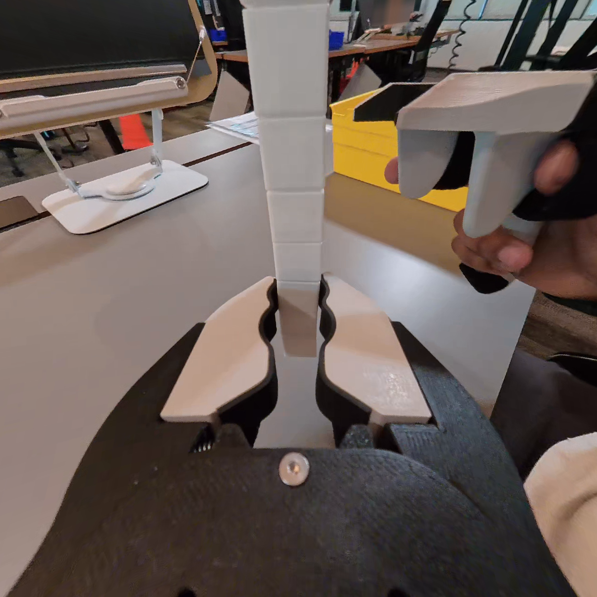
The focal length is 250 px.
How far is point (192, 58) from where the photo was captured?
331 mm

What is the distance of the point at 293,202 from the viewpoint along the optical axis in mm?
87

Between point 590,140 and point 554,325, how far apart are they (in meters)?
1.456

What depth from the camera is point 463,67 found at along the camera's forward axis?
4681 millimetres

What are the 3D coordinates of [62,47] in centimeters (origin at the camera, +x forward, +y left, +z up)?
(25.6, 24.1, 25.7)

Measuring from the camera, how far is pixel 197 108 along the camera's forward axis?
3.731 meters

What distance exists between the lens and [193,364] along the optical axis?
0.253ft

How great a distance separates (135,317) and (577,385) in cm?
47.4

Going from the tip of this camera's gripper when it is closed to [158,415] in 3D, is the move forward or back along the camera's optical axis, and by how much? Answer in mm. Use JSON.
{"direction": "back", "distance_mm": 80}

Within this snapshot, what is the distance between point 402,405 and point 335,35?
10.594ft

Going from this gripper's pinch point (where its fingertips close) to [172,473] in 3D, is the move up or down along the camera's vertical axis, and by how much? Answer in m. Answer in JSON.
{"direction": "down", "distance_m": 0.044}

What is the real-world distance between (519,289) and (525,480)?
0.178 m

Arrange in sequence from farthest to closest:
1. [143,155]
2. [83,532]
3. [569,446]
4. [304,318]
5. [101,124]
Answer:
1. [101,124]
2. [143,155]
3. [569,446]
4. [304,318]
5. [83,532]

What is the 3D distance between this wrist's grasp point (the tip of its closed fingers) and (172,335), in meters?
0.155

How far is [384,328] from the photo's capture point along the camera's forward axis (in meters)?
0.091

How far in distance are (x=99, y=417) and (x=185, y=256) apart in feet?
0.620

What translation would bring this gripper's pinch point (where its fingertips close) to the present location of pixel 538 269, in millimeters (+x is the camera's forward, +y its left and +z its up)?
(20, -158, 9)

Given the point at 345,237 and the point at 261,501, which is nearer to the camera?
the point at 261,501

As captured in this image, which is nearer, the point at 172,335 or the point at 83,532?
the point at 83,532

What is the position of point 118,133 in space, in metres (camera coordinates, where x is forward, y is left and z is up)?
(3.083, 2.214, 2.027)

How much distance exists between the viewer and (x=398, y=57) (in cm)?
291.5

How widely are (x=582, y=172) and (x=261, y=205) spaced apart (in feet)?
1.156

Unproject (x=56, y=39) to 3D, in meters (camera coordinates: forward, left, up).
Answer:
(0.252, 0.244, 0.261)

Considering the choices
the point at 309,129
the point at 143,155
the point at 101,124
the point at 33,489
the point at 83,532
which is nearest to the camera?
the point at 83,532

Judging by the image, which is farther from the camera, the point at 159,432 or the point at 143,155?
the point at 143,155

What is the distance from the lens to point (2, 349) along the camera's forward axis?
22.6 cm

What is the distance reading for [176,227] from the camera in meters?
0.355
